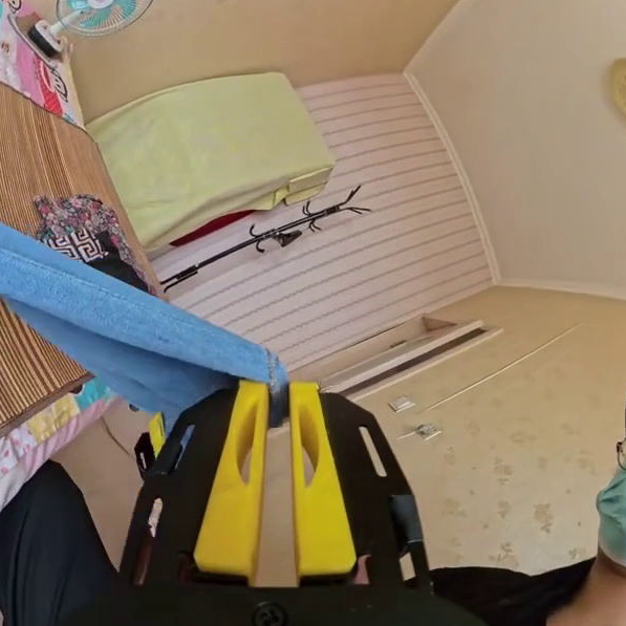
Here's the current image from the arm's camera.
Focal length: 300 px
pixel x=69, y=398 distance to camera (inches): 17.3
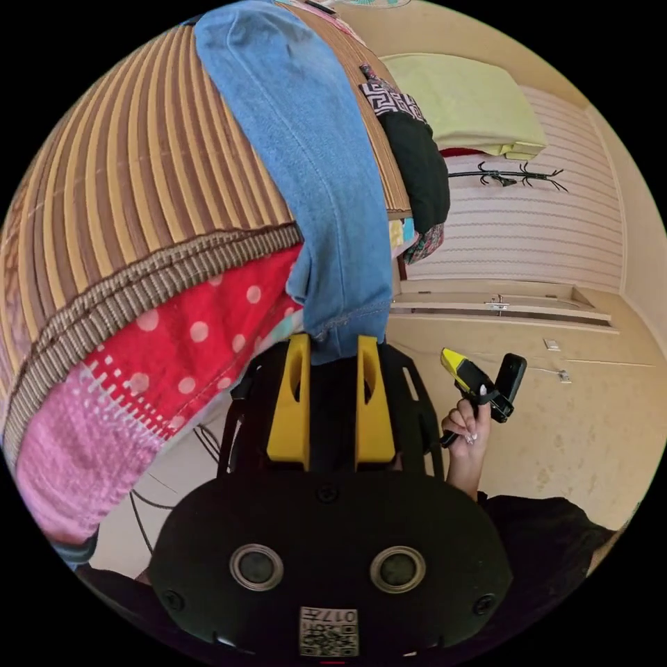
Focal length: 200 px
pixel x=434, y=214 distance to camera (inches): 17.6
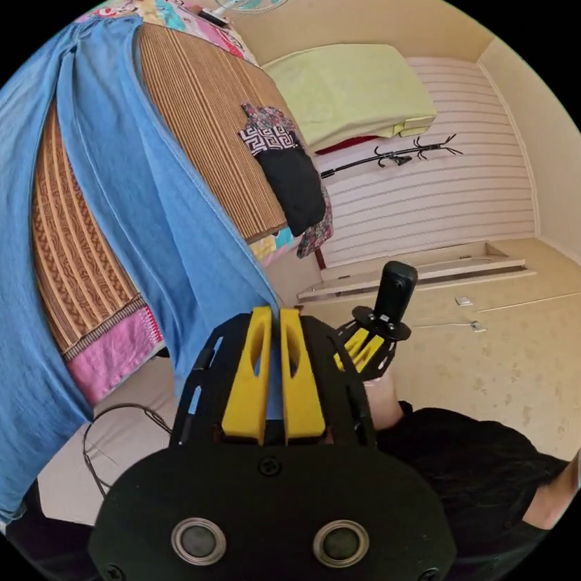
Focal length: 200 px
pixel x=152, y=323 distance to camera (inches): 9.4
